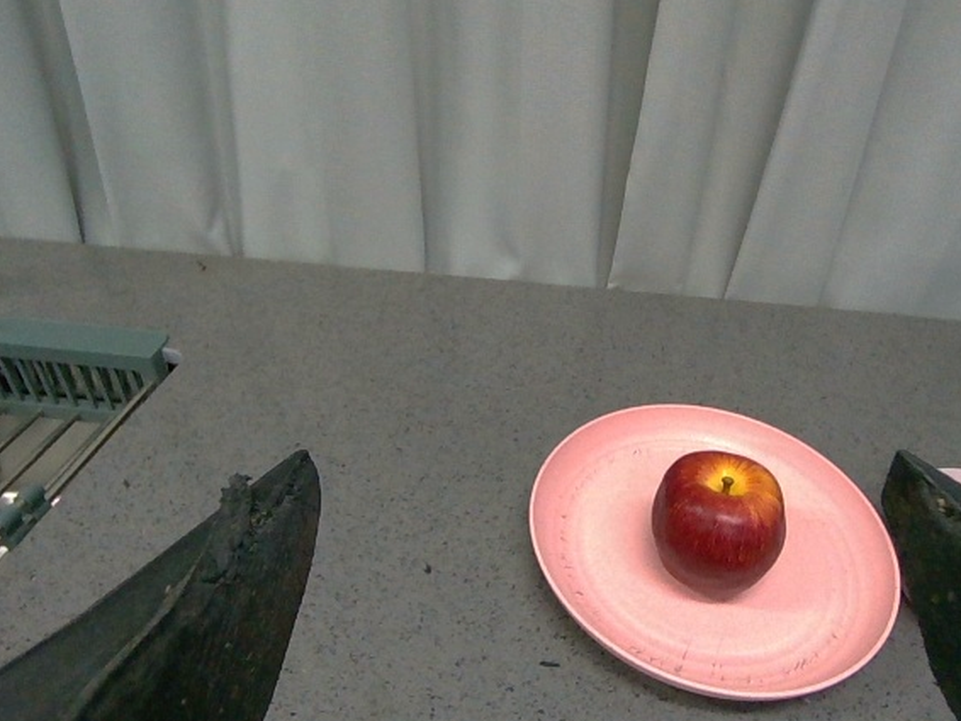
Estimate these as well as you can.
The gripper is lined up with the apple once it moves 0.09 metres right and 0.20 metres down.
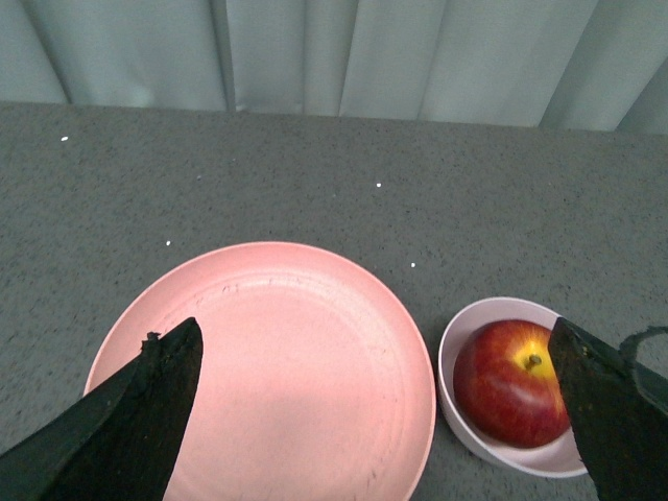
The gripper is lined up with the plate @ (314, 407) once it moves 0.02 metres left and 0.17 metres down.
